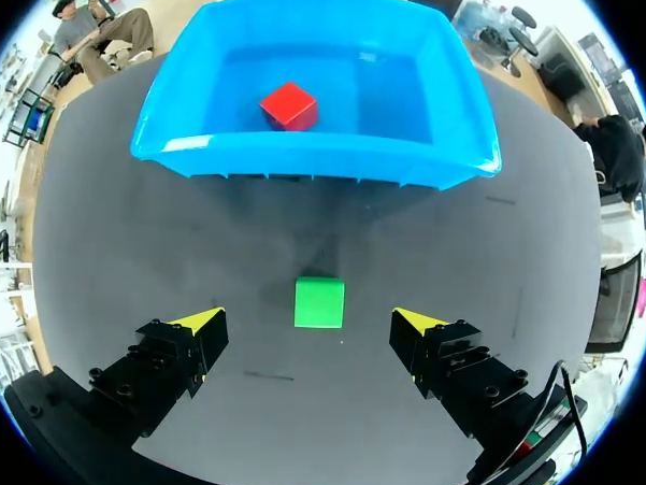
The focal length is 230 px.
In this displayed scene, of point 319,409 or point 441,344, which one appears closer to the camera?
point 441,344

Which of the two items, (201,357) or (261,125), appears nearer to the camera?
(201,357)

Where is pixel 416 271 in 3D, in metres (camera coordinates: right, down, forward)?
(0.073, 0.023, 0.168)

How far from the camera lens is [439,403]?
0.165 meters

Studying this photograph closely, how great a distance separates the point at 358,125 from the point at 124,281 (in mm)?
262

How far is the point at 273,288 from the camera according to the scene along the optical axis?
164mm

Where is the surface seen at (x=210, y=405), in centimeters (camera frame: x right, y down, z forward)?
(-10.8, 16.1, 15.9)

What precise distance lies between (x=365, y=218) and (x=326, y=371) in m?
0.126

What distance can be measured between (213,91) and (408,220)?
21.0 cm

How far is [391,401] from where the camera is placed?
164mm

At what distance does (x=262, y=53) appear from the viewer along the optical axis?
0.533ft

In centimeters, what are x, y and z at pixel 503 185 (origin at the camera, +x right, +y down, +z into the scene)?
(18.5, -5.5, 17.3)

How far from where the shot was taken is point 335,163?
135 mm

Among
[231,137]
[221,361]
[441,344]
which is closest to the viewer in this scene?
[441,344]

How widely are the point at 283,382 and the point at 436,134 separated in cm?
24.5

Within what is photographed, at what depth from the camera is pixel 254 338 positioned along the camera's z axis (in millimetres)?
163

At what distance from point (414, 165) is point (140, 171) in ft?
0.779

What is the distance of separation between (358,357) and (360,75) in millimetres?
246

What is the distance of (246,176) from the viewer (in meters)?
0.166

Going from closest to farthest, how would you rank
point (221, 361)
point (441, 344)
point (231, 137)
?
point (441, 344), point (231, 137), point (221, 361)

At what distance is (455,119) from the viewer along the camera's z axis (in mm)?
131

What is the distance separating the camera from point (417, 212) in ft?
0.555

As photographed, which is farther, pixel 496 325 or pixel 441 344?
pixel 496 325
